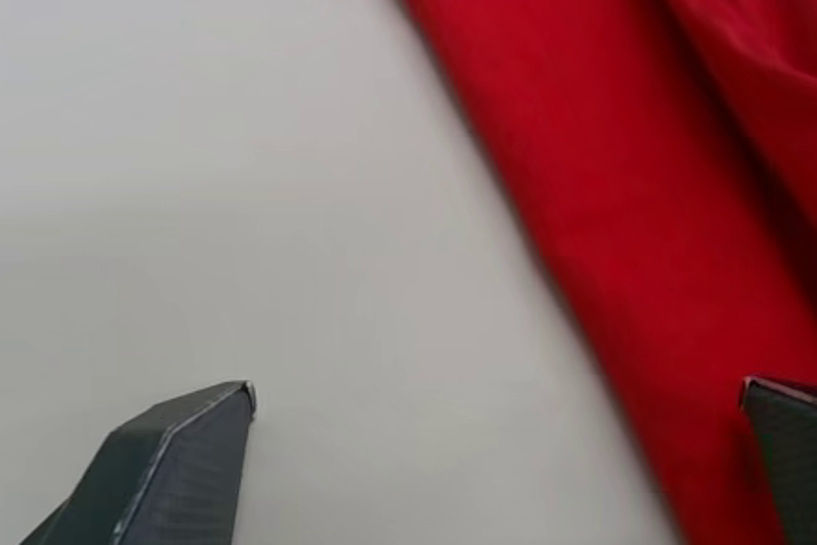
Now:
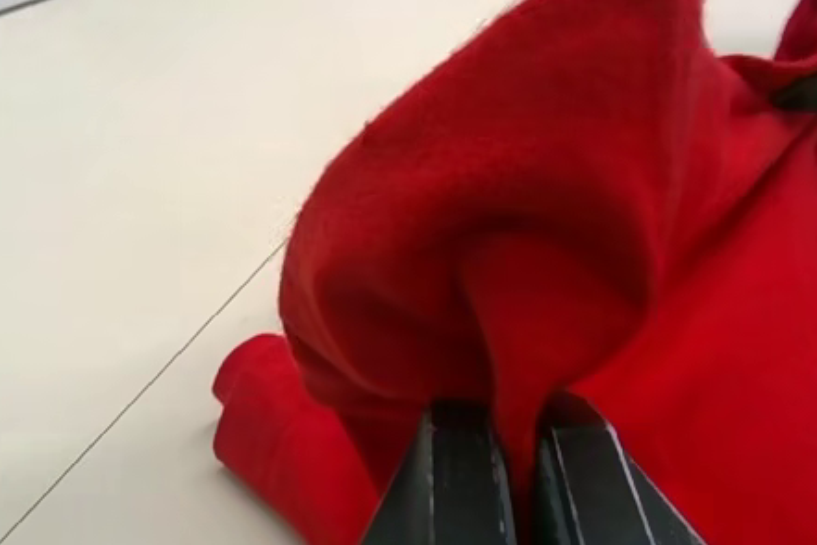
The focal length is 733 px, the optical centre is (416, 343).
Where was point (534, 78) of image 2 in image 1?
moved
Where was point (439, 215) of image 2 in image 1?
moved
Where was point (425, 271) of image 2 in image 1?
moved
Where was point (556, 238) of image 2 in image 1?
moved
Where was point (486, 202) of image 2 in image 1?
moved
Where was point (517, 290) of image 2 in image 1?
moved
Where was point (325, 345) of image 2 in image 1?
on the gripper
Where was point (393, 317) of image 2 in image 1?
moved
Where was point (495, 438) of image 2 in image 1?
on the gripper
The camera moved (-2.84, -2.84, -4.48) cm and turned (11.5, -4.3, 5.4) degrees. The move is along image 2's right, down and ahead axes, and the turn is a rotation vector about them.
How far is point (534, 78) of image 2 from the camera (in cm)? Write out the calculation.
In image 1: it moved, so can't triangulate
Depth: about 6.5 cm
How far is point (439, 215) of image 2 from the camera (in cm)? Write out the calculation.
In image 1: it moved, so can't triangulate
Depth: about 7.0 cm
